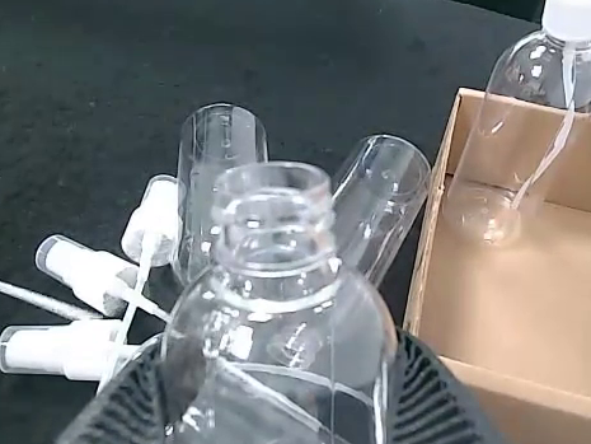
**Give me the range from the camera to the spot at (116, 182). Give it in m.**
0.303

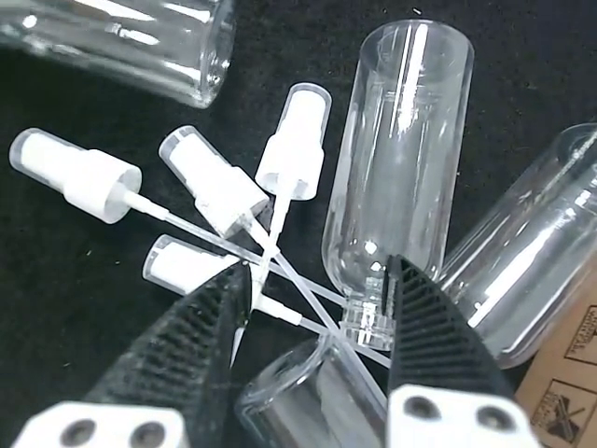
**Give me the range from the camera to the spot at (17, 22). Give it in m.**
0.176

